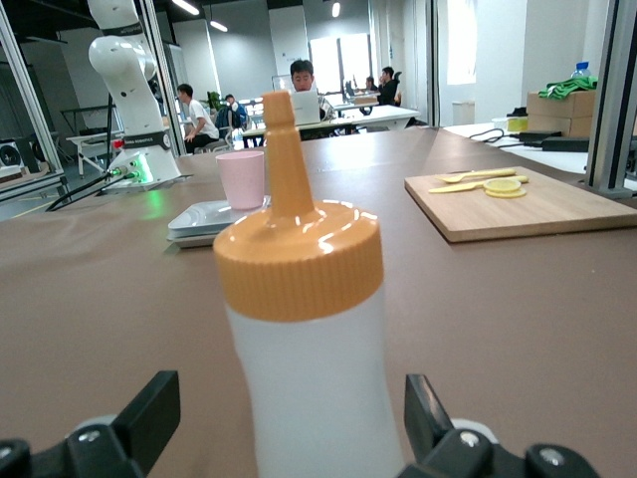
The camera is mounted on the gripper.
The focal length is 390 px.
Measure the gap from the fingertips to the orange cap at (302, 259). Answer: 8.6cm
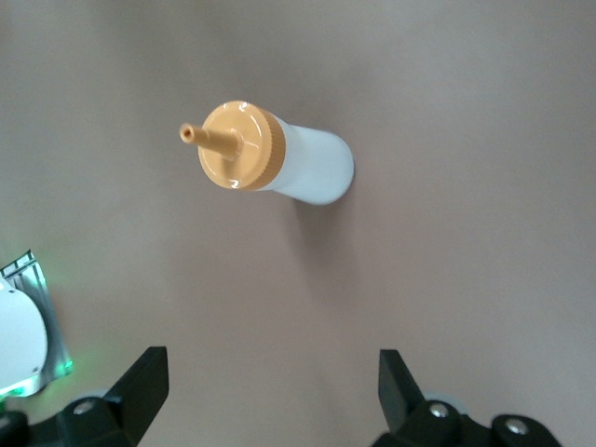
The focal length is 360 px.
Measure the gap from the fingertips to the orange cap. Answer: 12.0cm
